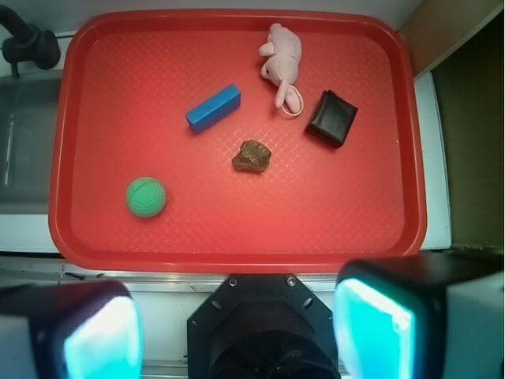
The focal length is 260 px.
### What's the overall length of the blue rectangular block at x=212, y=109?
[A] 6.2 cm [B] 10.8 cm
[A] 6.2 cm

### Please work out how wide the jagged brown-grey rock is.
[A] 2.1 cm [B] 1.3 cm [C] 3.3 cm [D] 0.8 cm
[C] 3.3 cm

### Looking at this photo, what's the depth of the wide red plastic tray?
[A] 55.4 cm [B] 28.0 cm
[B] 28.0 cm

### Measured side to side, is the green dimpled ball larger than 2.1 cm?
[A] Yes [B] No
[A] Yes

